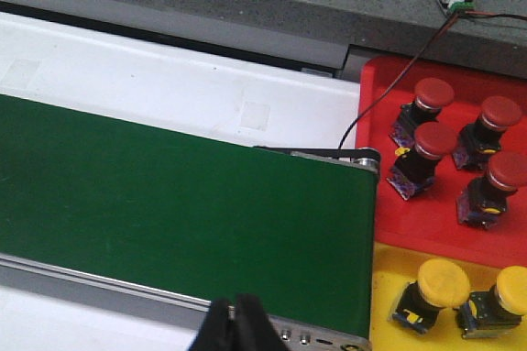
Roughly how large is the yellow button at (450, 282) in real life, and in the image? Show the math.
Physical span ≈ 3.7 cm
Edges: (418, 282), (469, 282)
Span in the image = 469 - 418 = 51 px
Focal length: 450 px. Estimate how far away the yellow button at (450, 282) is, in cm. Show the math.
Distance = focal length * physical span / span in the image = 450 * 3.7 / 51 = 32.6 cm
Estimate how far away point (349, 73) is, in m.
0.554
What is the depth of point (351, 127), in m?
0.473
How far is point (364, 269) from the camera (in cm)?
34.1
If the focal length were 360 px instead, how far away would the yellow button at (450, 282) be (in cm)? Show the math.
Distance = focal length * physical span / span in the image = 360 * 3.7 / 51 = 26.1 cm
